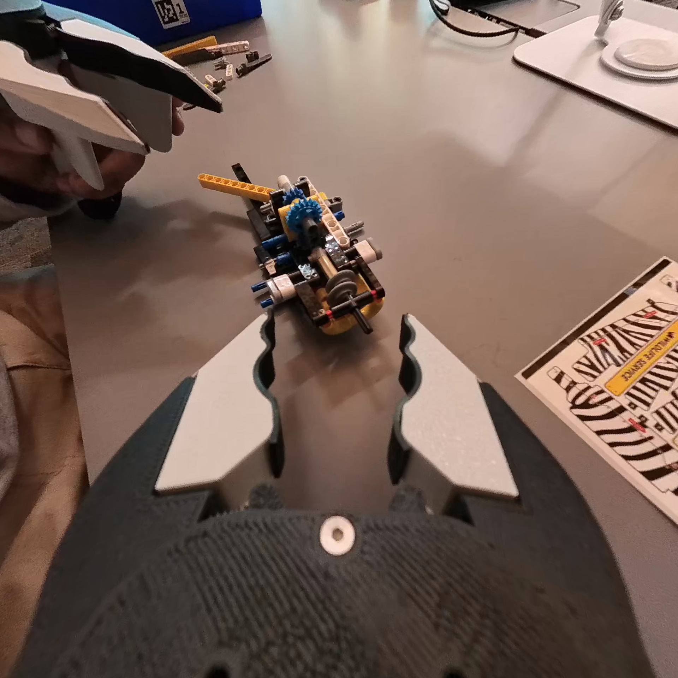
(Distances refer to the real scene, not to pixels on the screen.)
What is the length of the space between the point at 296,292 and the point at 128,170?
0.616 feet

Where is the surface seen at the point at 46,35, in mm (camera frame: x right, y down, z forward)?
(-173, -179, 168)

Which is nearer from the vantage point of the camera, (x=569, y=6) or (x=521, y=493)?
(x=521, y=493)

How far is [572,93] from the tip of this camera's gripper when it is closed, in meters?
0.37

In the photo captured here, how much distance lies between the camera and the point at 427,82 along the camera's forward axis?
32.3cm

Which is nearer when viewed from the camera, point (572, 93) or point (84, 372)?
point (84, 372)

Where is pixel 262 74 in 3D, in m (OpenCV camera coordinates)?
(-0.096, -0.335, 0.360)

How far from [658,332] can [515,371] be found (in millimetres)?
91

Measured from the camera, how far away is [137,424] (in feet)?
0.55

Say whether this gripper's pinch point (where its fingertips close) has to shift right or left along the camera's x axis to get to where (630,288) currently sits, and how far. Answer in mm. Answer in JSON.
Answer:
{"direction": "right", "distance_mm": 190}

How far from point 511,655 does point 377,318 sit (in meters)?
0.16

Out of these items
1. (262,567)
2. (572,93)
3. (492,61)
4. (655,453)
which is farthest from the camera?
(492,61)

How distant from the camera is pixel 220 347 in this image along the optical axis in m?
0.19

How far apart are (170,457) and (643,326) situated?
0.824 feet

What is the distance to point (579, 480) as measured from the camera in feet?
0.46

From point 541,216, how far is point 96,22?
0.33m

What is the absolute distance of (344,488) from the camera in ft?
0.48

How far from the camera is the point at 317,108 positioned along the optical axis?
0.31m

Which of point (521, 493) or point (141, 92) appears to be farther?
point (141, 92)

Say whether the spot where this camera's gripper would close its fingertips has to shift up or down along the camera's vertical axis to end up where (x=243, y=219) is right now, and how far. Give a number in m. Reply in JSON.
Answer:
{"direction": "up", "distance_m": 0.087}

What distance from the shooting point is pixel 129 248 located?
0.24m

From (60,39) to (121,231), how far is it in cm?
11.7

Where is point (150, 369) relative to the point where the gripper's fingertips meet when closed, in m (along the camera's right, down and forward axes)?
(-0.122, 0.034, 0.032)

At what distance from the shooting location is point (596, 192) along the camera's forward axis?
0.23 m

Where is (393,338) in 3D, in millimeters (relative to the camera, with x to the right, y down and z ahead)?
(35, -1, 182)

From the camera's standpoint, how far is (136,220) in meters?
0.25

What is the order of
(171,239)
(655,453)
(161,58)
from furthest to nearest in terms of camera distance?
1. (171,239)
2. (161,58)
3. (655,453)
